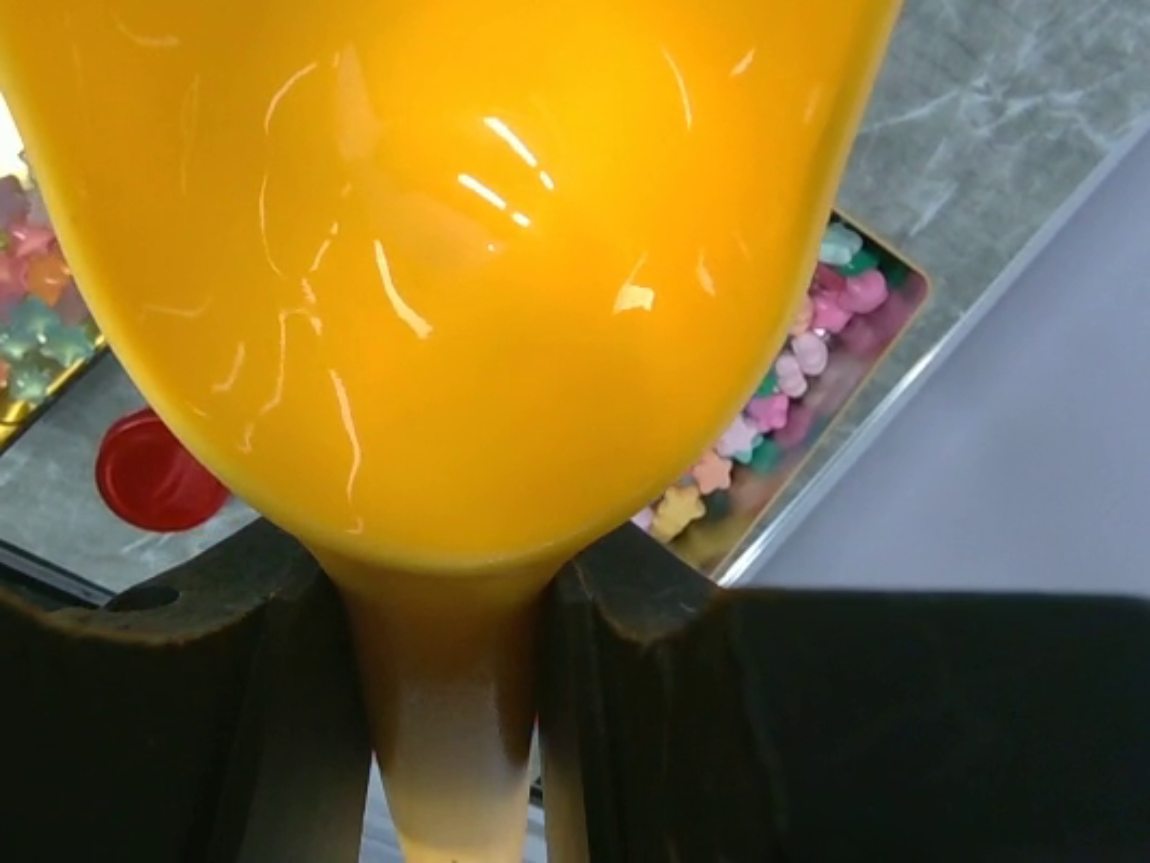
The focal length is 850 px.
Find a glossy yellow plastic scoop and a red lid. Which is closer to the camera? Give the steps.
Glossy yellow plastic scoop: at (439, 137), depth ~ 6.5 cm
Red lid: at (152, 479), depth ~ 40.2 cm
Depths: 6.5 < 40.2
Answer: glossy yellow plastic scoop
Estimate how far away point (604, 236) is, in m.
0.068
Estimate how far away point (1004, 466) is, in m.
0.436
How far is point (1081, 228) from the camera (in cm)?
44.3
